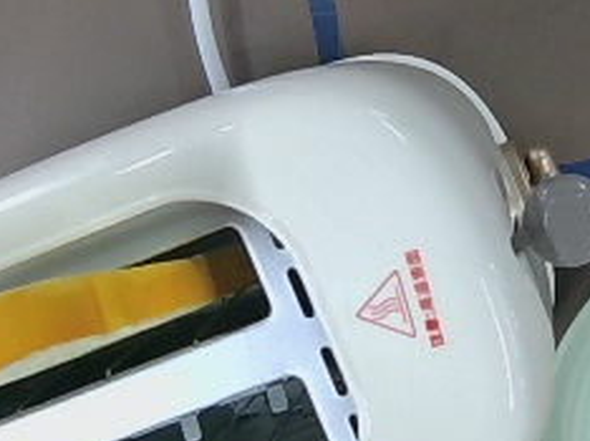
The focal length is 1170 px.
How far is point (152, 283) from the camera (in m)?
0.275
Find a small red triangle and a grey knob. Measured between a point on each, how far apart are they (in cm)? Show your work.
Small red triangle: at (384, 306), depth ≈ 28.8 cm
Grey knob: at (571, 217), depth ≈ 30.6 cm
Gap across the image ≈ 5.3 cm
Depth gap = 30.6 − 28.8 = 1.8 cm
Straight-line distance = √(gap across the image² + depth gap²) = √(5.3² + 1.8²) = 5.6 cm
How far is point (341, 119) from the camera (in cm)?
28.4
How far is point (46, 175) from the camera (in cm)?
29.7
